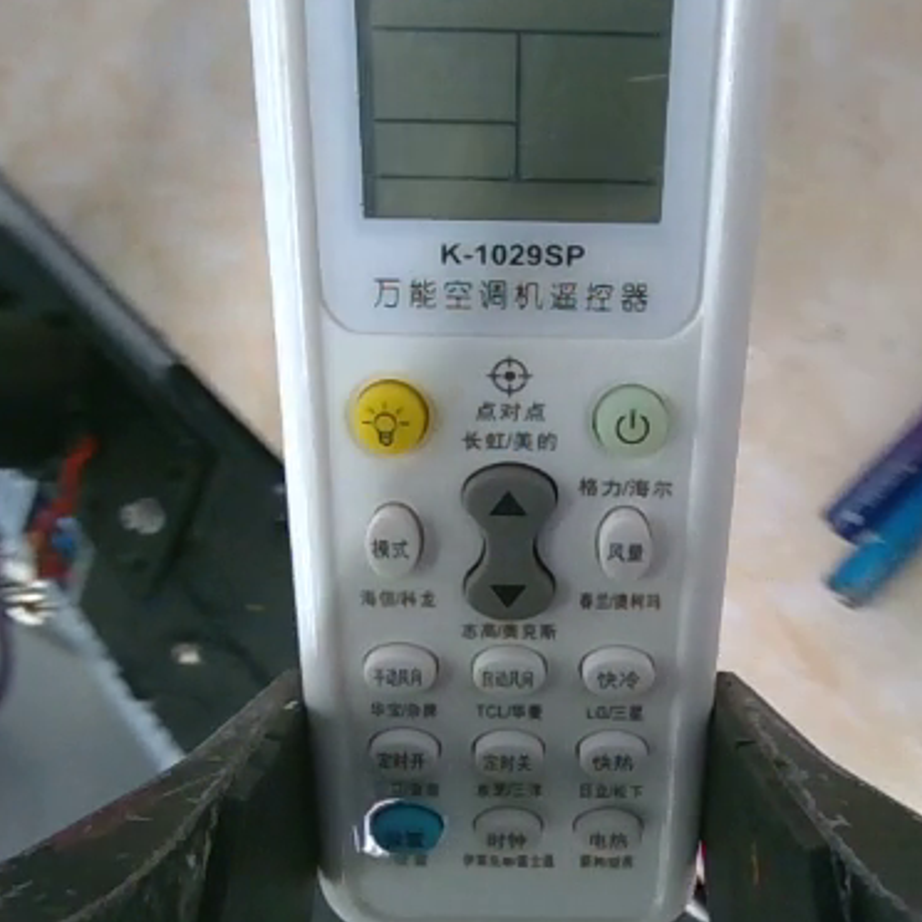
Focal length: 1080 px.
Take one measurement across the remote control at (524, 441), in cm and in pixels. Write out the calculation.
Real span ≈ 4.7 cm
Edge pixels: (286, 441), (734, 441)
Span in the image = 734 − 286 = 448 px
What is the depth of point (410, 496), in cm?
11.4
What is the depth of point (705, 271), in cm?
10.5
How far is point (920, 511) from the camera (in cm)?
22.5
